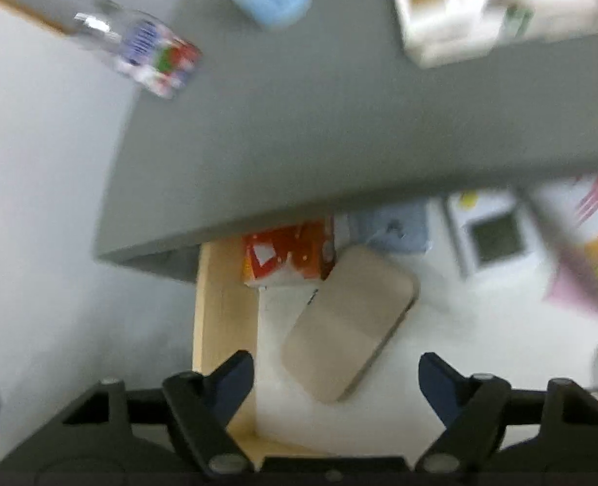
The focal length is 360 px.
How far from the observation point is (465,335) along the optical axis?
0.202 m

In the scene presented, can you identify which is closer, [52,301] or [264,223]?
[264,223]

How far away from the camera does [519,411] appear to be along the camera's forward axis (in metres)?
0.068

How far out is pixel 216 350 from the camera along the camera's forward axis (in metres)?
0.302

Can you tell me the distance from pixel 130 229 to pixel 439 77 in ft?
0.698

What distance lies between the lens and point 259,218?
0.533 ft

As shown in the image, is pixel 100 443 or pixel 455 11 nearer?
pixel 100 443

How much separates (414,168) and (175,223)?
13.7 cm

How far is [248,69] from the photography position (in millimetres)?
200

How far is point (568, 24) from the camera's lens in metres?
0.088

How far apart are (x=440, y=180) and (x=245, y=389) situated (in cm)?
9.6

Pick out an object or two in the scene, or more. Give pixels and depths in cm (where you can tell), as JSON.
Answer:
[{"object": "open drawer", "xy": [225, 325], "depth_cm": 31.2}, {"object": "grey table", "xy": [376, 140], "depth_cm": 13.1}, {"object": "white medicine box", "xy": [498, 3]}, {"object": "red-and-white box", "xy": [289, 256], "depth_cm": 29.1}, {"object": "flat beige case", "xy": [349, 322], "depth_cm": 24.6}]

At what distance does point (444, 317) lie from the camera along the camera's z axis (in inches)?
8.39

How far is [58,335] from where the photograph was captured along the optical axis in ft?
1.082

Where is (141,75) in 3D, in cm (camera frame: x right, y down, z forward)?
(-11.6, -12.1, 22.3)

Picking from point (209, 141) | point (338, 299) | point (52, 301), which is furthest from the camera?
point (52, 301)

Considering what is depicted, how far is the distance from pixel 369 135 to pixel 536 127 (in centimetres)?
6.3

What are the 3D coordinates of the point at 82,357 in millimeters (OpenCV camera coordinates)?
(-256, 126, 349)
